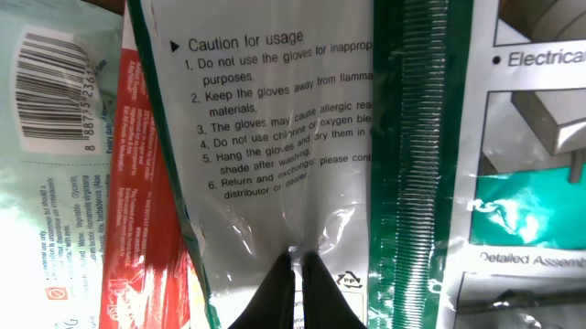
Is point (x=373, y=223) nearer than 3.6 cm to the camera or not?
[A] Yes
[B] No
B
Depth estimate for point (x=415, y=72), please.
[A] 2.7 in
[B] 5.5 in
A
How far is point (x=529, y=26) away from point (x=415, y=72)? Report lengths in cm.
2.3 cm.
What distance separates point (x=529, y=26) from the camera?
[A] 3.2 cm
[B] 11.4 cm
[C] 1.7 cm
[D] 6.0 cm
D
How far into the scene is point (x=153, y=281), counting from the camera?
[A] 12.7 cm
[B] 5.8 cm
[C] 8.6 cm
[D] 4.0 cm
C
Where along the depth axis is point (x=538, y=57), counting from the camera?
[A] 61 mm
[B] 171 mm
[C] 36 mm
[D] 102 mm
A
